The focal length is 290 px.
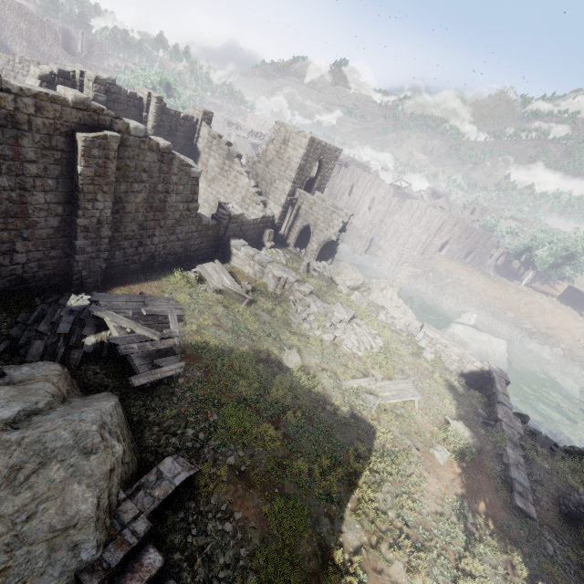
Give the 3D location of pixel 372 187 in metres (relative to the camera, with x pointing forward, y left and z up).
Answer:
(57.62, -15.94, 20.62)

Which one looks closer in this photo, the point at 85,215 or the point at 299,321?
the point at 85,215

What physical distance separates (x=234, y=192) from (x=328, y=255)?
37.8 feet

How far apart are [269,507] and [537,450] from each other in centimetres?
1372

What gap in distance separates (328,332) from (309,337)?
1.24m

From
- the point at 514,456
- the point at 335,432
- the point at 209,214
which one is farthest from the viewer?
the point at 209,214

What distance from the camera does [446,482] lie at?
1069 cm

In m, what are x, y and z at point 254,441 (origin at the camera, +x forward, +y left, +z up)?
(9.50, 1.23, -4.85)

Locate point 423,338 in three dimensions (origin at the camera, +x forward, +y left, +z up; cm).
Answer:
(2016, -910, -318)

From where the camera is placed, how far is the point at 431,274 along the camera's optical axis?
147ft

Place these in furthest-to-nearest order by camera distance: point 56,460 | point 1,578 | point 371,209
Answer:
point 371,209 → point 56,460 → point 1,578

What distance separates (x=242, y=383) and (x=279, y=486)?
3.88 meters

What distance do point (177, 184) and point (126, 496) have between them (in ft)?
42.9

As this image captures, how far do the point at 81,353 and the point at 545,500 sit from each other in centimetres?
1825

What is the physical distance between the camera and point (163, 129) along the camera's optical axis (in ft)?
73.9

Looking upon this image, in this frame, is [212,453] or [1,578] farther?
[212,453]

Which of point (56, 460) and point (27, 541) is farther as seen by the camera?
point (56, 460)

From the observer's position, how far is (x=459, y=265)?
47438 millimetres

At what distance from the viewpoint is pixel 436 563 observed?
26.7ft

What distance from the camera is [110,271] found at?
1427 centimetres

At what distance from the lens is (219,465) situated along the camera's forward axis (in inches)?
336

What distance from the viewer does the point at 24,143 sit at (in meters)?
9.02

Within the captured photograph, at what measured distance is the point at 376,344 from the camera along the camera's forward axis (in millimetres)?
17422
